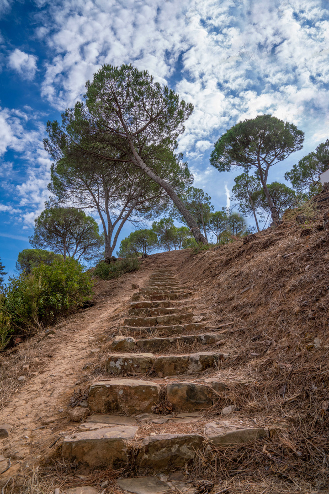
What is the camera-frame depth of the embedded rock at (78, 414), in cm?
182.1
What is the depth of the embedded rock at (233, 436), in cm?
139.9
